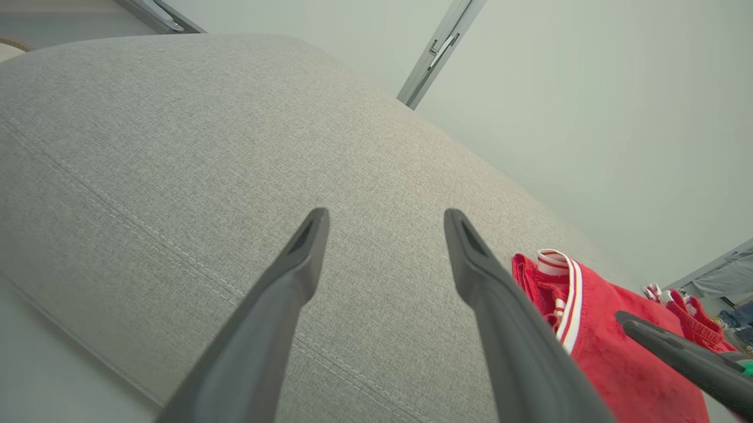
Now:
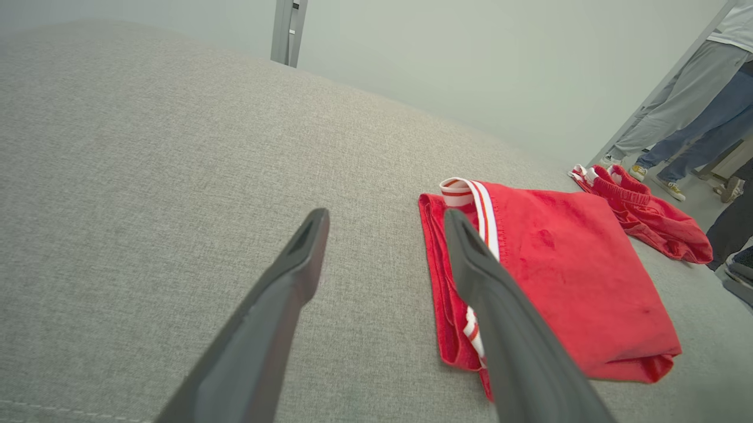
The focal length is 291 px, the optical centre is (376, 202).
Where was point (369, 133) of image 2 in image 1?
[480, 190]
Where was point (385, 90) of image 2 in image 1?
[481, 154]
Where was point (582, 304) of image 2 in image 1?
[636, 396]
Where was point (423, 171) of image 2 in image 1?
[518, 236]
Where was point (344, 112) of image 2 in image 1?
[462, 166]
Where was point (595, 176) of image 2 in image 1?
[670, 299]
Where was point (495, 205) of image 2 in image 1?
[584, 284]
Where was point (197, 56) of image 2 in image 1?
[364, 89]
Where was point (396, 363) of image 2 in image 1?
[473, 374]
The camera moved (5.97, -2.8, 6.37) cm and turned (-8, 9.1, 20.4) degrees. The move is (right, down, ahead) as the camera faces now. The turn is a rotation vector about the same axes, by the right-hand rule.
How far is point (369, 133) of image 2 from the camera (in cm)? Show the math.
Match in image 1: (480, 190)
Lens distortion: small
Corrected for the turn = (480, 190) rotated by (8, -9.1, -20.4) degrees = (415, 124)
Disparity in x = 415 - 369 = 46 px
Pixels from centre = 415 - 376 = 39 px
Depth = (focal length * move right - pixels from centre * move ahead) / disparity = (291 * 5.97 - 39 * 6.37) / 46 = (1737.27 - 248.43) / 46 = 1488.84 / 46 = 32.4 cm
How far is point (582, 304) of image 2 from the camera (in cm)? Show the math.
Match in image 1: (636, 396)
Lens distortion: too large to triangulate
Depth: about 21.0 cm
